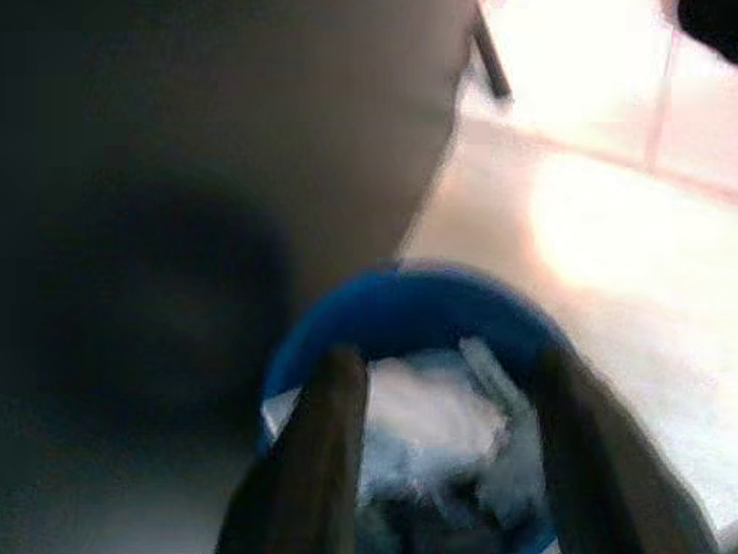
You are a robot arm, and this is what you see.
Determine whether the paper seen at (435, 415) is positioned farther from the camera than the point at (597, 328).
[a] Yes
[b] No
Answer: b
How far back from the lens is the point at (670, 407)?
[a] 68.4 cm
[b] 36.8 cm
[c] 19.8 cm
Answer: a
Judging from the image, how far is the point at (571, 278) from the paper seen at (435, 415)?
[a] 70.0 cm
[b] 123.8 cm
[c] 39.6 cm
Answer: c
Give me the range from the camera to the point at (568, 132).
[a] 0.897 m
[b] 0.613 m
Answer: a
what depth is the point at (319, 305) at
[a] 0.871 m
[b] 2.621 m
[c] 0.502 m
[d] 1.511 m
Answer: c
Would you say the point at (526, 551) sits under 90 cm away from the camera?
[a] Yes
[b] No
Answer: a
